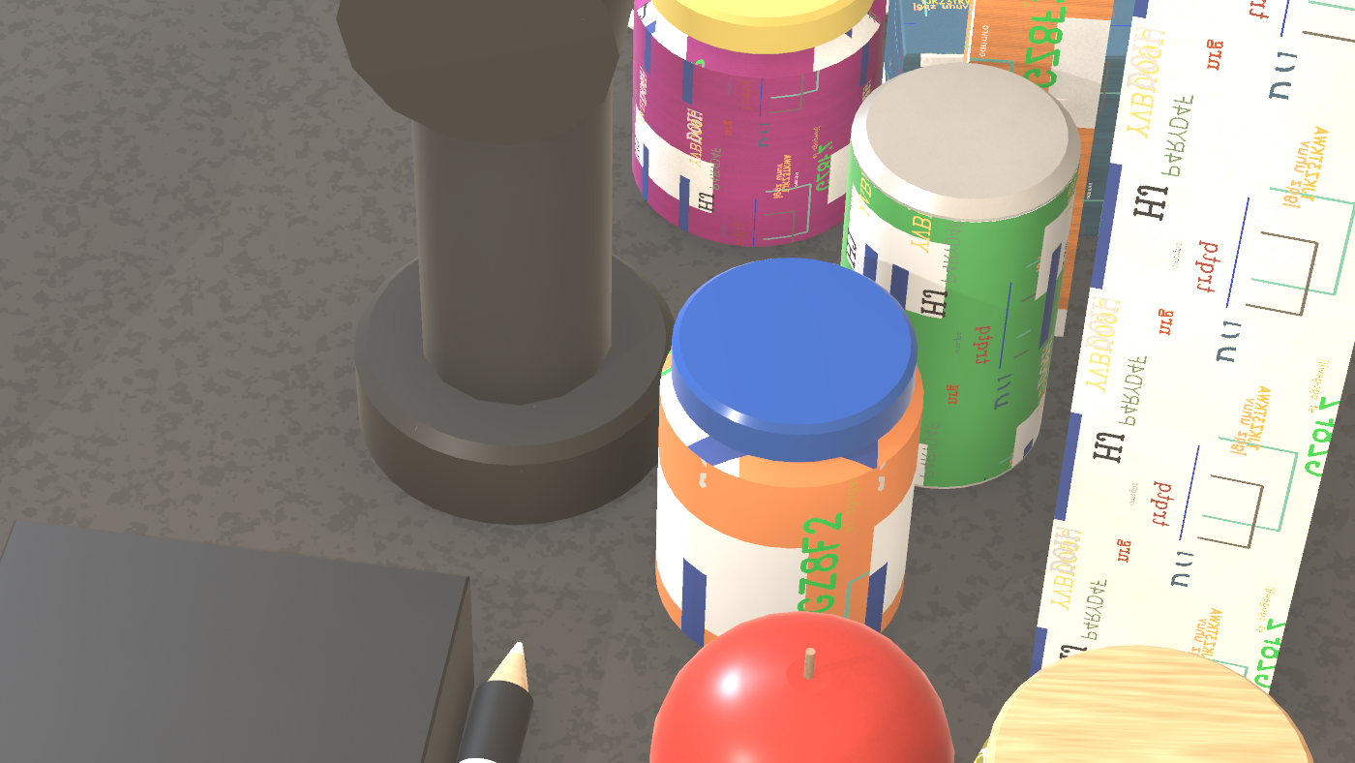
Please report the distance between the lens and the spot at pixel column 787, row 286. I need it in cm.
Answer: ~91.9 cm
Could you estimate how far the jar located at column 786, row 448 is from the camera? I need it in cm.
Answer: ~88.8 cm
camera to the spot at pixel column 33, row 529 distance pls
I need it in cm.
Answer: ~92.5 cm
